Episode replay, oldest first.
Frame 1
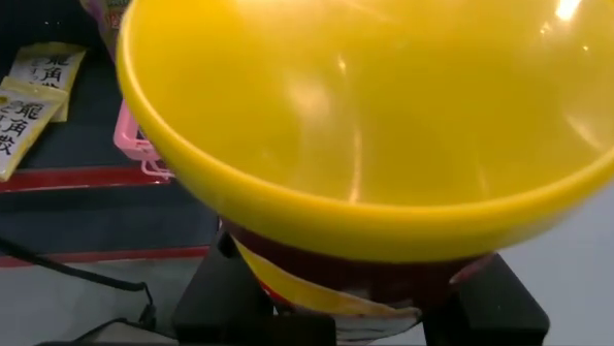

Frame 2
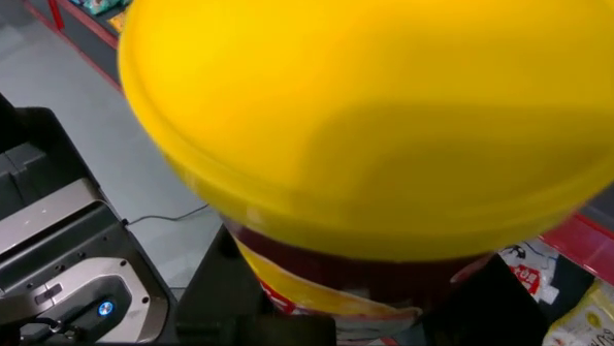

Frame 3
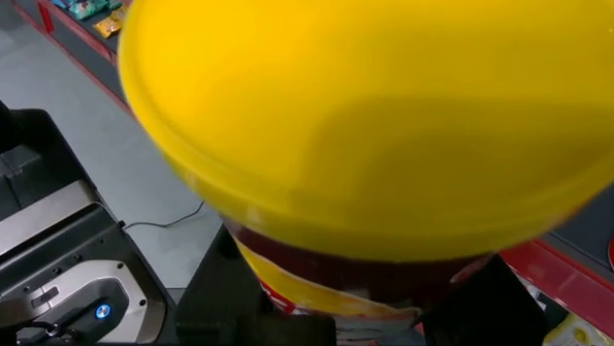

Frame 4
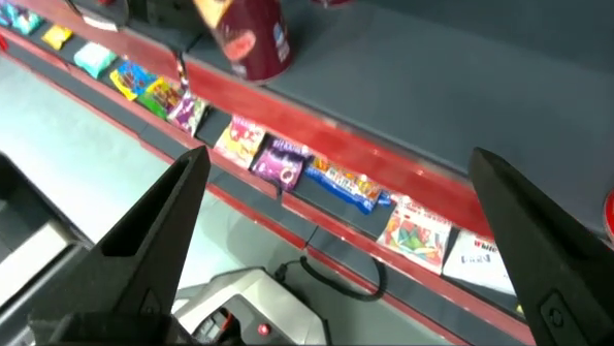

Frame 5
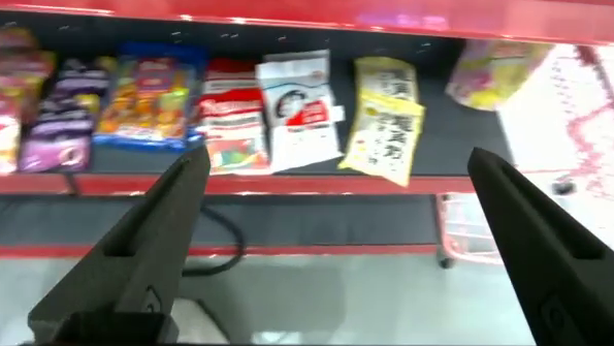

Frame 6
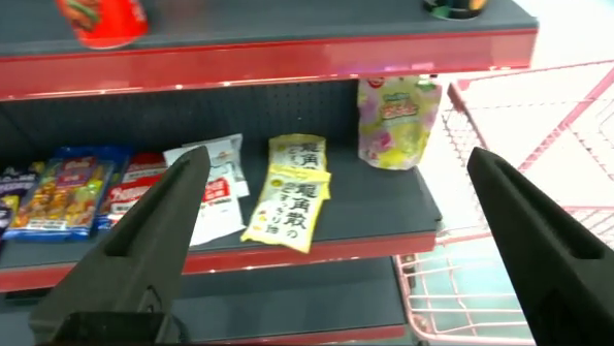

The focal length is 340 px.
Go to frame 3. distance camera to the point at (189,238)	1291 mm
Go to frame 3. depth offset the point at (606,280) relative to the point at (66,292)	-164 mm
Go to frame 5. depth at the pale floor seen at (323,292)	1017 mm
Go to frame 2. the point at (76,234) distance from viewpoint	444 mm
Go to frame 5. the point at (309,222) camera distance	1010 mm
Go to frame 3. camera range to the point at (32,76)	1822 mm
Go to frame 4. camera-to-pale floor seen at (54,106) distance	1673 mm
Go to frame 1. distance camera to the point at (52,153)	615 mm
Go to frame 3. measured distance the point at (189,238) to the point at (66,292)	906 mm
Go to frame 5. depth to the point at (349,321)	996 mm
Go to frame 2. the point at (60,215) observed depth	444 mm
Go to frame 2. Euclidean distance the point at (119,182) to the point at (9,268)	1122 mm
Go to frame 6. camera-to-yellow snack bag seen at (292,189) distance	697 mm
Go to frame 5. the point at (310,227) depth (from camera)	1005 mm
